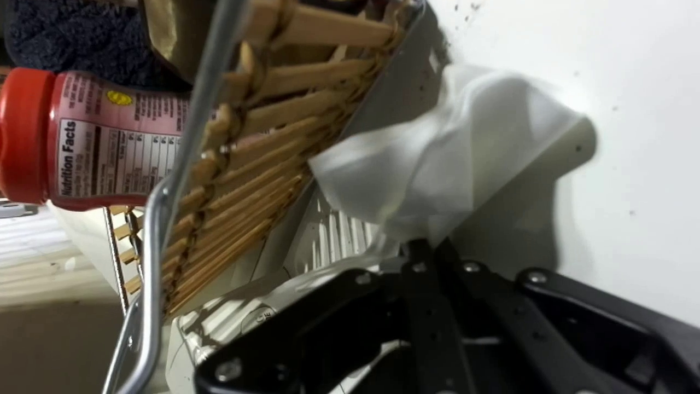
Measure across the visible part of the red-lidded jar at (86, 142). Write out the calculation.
Real span ≈ 6.5 cm
Edge pixels: (76, 210), (97, 77)
Span in pixels = √((97 − 76)² + (210 − 77)²) = 135 px
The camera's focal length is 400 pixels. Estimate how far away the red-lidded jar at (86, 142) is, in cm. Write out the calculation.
Distance = focal length × real span / span in pixels = 400 × 6.5 / 135 = 19.3 cm
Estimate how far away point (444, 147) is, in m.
0.125
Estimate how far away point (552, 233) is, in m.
0.133
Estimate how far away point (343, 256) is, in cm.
23.7
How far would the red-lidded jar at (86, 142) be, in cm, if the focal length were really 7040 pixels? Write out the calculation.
Distance = focal length × real span / span in pixels = 7040 × 6.5 / 135 = 339.0 cm
